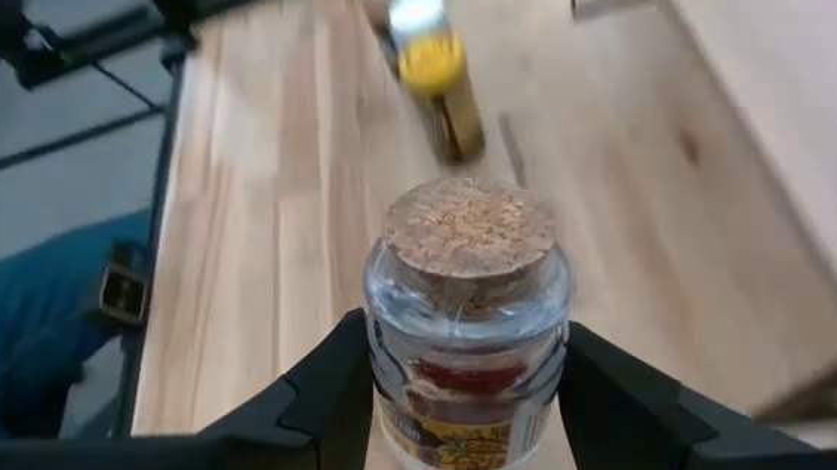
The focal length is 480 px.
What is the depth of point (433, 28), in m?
0.37
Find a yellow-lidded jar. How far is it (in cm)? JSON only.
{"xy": [434, 70], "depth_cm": 33.8}
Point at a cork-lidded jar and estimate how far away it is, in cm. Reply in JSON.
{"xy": [467, 276], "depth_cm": 7.3}
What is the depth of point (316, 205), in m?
0.46
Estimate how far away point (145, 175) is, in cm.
172.2
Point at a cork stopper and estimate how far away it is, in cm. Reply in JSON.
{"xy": [470, 226], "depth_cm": 8.2}
